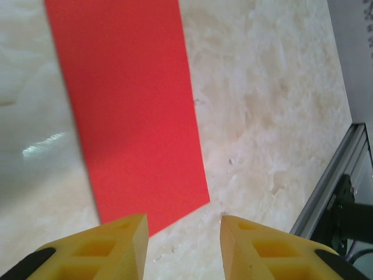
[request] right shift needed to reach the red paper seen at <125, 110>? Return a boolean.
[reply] False
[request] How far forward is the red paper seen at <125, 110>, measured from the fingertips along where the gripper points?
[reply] 9 cm or so.
